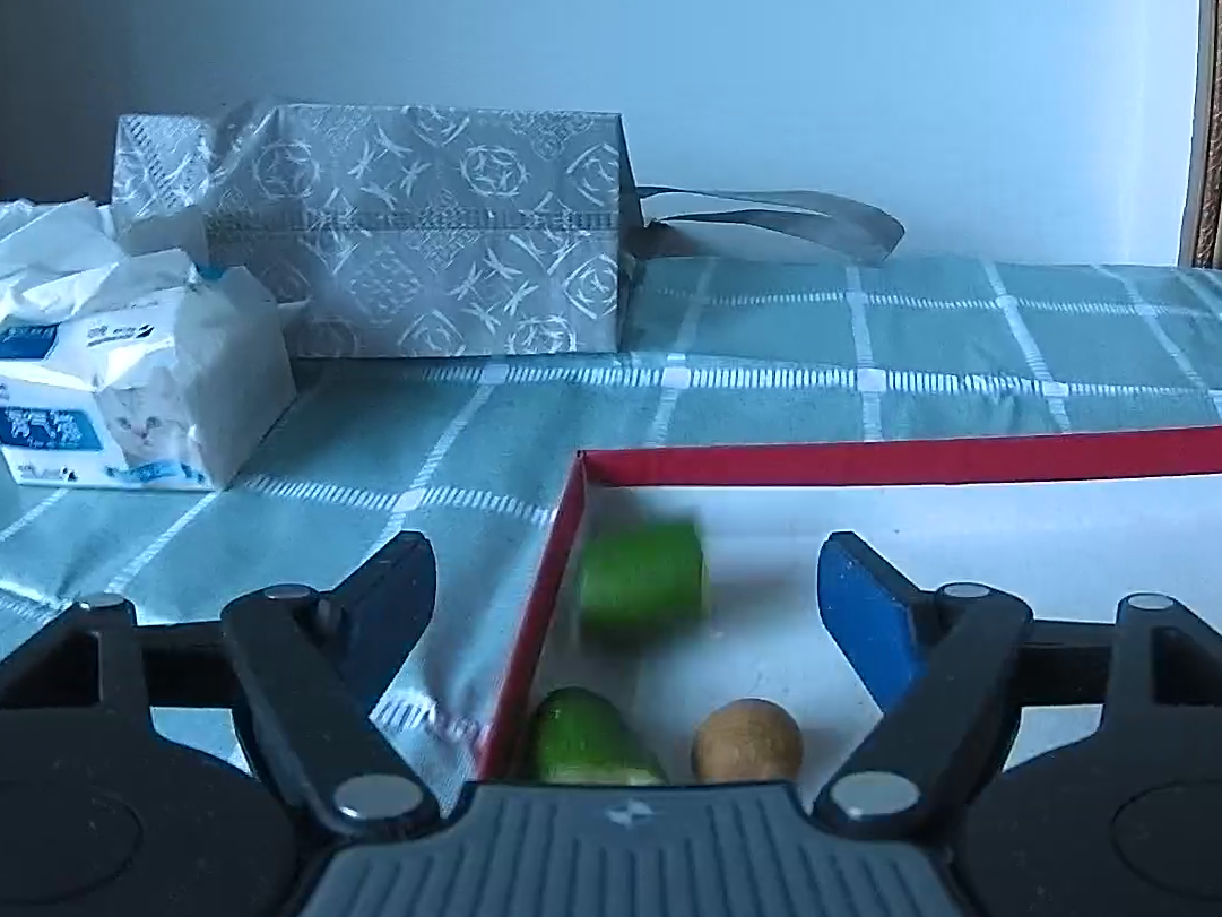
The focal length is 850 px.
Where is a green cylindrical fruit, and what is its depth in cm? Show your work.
Location: (640, 584)
Opposite edges: (576, 594), (706, 573)
Size in the image = sqrt((706 - 576)^2 + (594 - 573)^2) = 132 px
Actual size ≈ 3.8 cm
Distance from the camera = focal length * actual size / size in the image = 850 * 3.8 / 132 = 24.5 cm
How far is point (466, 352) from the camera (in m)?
0.410
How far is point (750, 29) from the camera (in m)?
0.635
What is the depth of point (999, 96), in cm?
62.0
